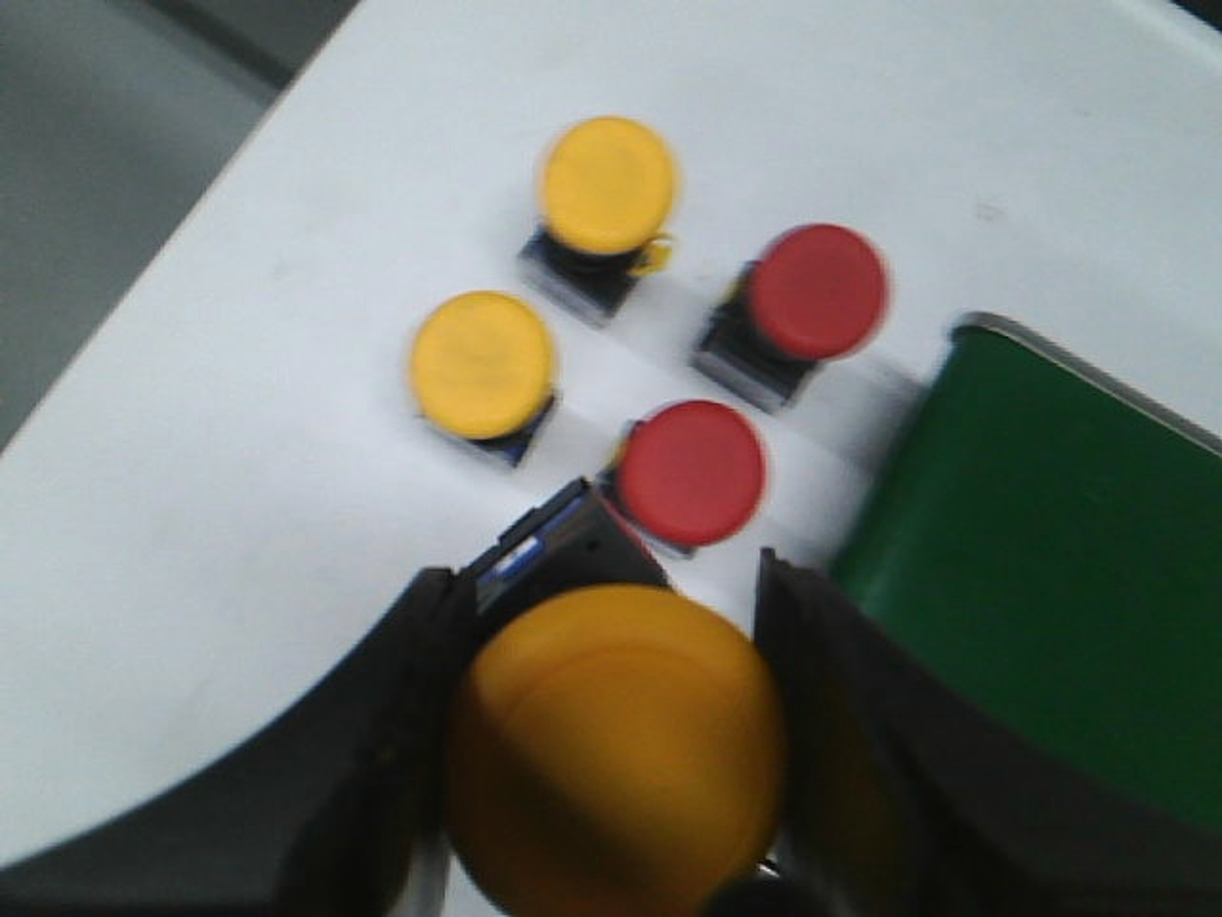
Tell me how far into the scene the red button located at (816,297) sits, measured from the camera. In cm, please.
~24.7 centimeters
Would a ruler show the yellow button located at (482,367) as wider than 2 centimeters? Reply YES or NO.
YES
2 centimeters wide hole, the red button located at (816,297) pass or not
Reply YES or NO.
NO
